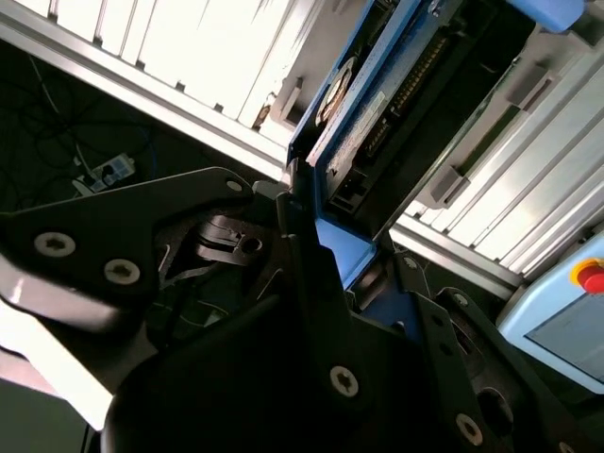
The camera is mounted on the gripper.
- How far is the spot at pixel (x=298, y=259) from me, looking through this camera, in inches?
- 3.5 inches.
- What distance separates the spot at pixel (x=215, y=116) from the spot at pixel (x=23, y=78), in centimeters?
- 117.0 centimeters.
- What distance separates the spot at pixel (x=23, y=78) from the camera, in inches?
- 45.5 inches.
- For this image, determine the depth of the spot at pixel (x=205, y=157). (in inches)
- 50.0 inches.
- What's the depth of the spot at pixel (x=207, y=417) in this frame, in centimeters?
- 5.7 centimeters.
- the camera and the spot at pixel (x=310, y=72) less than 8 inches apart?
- No.
